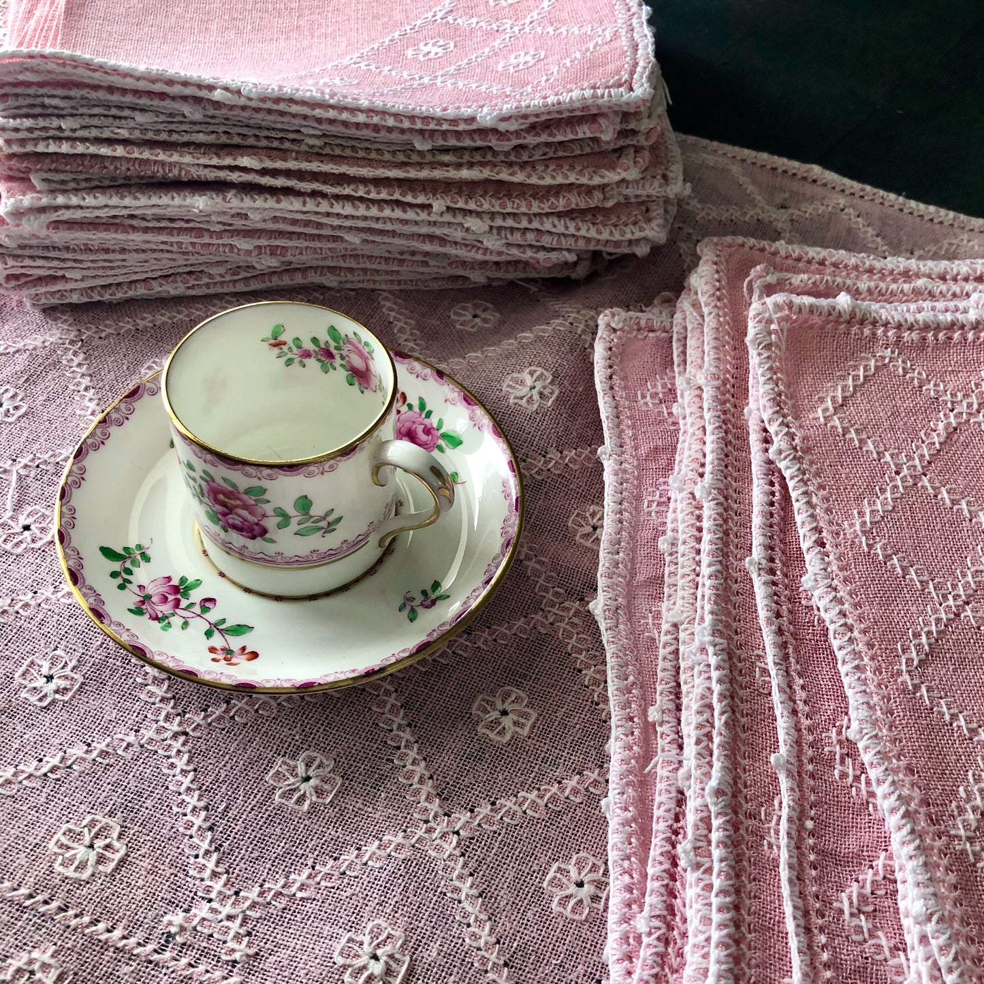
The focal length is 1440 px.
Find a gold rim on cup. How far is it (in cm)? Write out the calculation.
Location: (294, 460)
Edge pixels: (161, 393), (395, 391)
Size in the image = sqrt((395 - 161)^2 + (393 - 391)^2) = 234 px
Actual size: about 5.5 cm
Depth = focal length * actual size / size in the image = 1440 * 5.5 / 234 = 33.8 cm
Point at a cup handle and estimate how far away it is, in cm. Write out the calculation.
Location: (419, 471)
Edge pixels: (404, 441), (421, 528)
Size in the image = sqrt((421 - 404)^2 + (528 - 441)^2) = 89 px
Actual size: about 2.2 cm
Depth = focal length * actual size / size in the image = 1440 * 2.2 / 89 = 35.6 cm
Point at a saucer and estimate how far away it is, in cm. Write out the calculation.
Location: (253, 629)
Edge pixels: (64, 566), (517, 542)
Size in the image = sqrt((517 - 64)^2 + (566 - 542)^2) = 454 px
Actual size: about 11.6 cm
Depth = focal length * actual size / size in the image = 1440 * 11.6 / 454 = 36.8 cm
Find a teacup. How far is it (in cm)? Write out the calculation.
Location: (294, 446)
Edge pixels: (238, 307), (347, 581)
Size in the image = sqrt((347 - 238)^2 + (581 - 307)^2) = 295 px
Actual size: about 7.5 cm
Depth = focal length * actual size / size in the image = 1440 * 7.5 / 295 = 36.6 cm
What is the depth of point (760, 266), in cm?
41.0
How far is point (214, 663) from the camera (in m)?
0.352
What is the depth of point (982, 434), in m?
0.370
